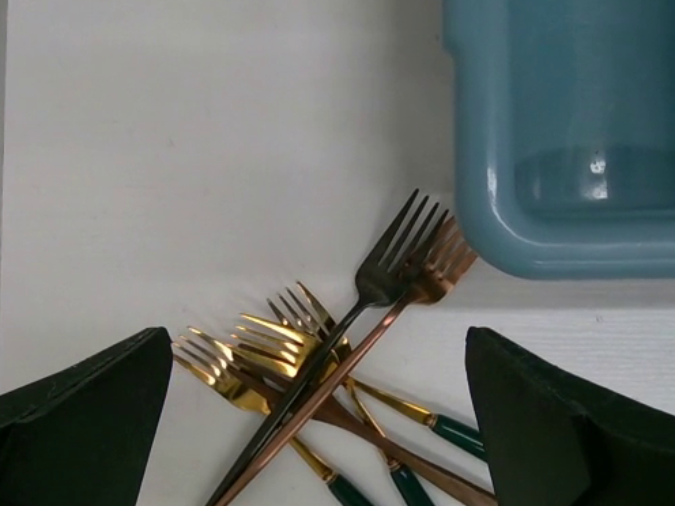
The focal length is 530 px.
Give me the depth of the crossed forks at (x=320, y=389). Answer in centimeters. 26.9 centimeters
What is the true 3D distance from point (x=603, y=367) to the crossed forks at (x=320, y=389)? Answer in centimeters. 14.2 centimeters
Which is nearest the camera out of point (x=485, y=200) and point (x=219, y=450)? point (x=485, y=200)
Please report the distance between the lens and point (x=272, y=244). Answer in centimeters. 28.5 centimeters
